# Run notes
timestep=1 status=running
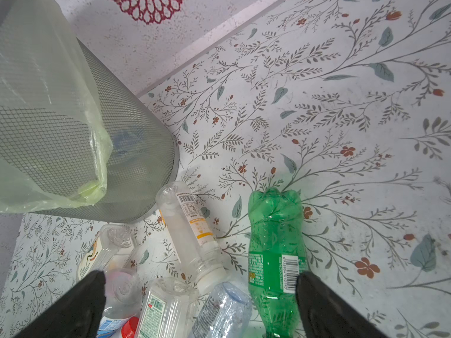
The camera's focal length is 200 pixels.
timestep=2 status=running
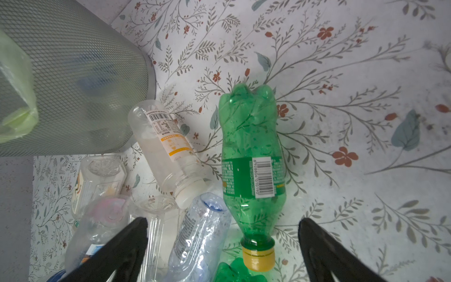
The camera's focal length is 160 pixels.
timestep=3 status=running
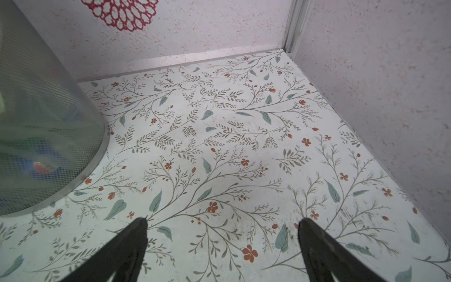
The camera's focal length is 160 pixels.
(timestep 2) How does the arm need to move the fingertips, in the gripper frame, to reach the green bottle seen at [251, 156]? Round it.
Right 3cm, up 1cm, forward 5cm
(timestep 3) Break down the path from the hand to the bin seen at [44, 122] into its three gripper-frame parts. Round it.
Left 23cm, up 1cm, forward 13cm
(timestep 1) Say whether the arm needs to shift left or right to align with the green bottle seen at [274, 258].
Right
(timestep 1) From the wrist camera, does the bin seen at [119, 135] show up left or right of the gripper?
Left
